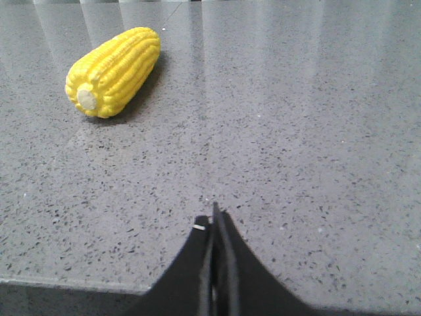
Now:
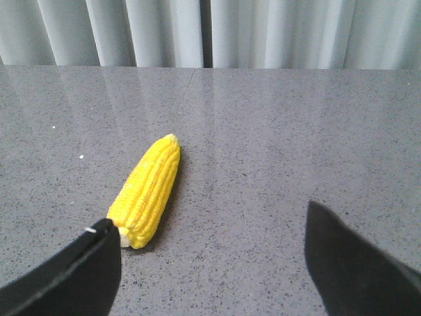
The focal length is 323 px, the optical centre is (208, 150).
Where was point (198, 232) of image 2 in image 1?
[180, 108]
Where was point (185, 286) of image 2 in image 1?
[162, 148]
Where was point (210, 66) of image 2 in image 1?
[199, 0]
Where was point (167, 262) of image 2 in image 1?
[141, 130]
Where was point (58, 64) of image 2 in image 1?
[35, 3]
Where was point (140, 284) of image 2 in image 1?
[107, 148]
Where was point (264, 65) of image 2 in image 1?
out of view
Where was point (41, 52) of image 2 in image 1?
out of view
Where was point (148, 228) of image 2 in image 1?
[117, 88]
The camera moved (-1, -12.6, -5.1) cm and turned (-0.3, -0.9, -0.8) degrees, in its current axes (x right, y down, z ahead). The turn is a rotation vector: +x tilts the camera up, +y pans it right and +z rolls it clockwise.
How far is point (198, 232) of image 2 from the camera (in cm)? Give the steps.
In image 1: (180, 108)
Lens distortion: small
With the camera's turn undone = (180, 108) rotated by (0.3, 0.9, 0.8) degrees = (186, 106)
Disparity in y = 106 - 232 = -126 px
Pixels from centre = 106 - 150 = -44 px
Depth = (focal length * move down - pixels from centre * move ahead) / disparity = (323 * (-12.6) - (-44) * (-5.1)) / (-126) = (-4069.8 - 224.4) / (-126) = -4294.2 / (-126) = 34.1 cm
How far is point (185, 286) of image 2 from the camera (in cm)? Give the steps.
In image 1: (162, 148)
Lens distortion: small
With the camera's turn undone = (162, 148) rotated by (0.3, 0.9, 0.8) degrees = (167, 146)
Disparity in y = 146 - 286 = -140 px
Pixels from centre = 146 - 150 = -4 px
Depth = (focal length * move down - pixels from centre * move ahead) / disparity = (323 * (-12.6) - (-4) * (-5.1)) / (-140) = (-4069.8 - 20.4) / (-140) = -4090.2 / (-140) = 29.2 cm
